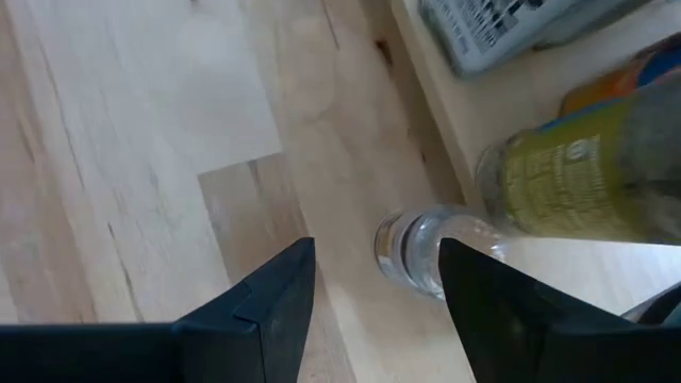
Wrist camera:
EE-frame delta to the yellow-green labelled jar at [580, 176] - 0.054 m to the right, 0.027 m up, 0.006 m back
